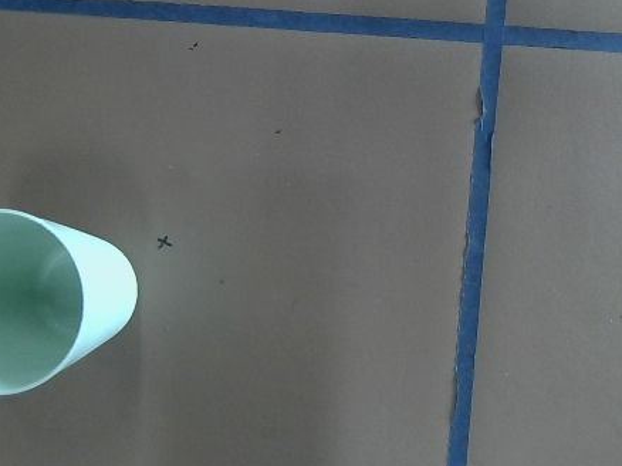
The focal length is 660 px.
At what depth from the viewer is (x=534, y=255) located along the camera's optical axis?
335 mm

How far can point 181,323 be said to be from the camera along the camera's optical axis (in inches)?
14.01

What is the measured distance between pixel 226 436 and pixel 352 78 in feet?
0.660

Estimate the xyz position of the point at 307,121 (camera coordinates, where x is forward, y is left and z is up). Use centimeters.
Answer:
(35.0, 0.2, 5.9)

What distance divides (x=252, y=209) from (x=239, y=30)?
96 millimetres

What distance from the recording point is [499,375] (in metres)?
0.336

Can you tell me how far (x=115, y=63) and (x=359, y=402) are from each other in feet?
0.732

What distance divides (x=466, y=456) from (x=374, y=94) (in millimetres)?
197

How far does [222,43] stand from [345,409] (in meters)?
0.205

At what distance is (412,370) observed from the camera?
34.1cm

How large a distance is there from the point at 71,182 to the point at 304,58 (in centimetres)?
14.1

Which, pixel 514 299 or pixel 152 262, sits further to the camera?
pixel 152 262

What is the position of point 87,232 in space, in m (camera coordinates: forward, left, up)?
(0.363, 0.119, 0.000)

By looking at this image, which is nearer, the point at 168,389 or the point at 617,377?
the point at 617,377

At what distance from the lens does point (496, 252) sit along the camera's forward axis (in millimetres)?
337

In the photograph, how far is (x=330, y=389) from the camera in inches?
13.62

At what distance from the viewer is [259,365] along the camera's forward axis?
1.150ft

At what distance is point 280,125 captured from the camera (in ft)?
1.154

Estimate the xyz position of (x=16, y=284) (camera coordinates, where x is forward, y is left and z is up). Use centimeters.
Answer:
(34.7, 14.9, -2.7)

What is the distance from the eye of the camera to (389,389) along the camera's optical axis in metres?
0.342
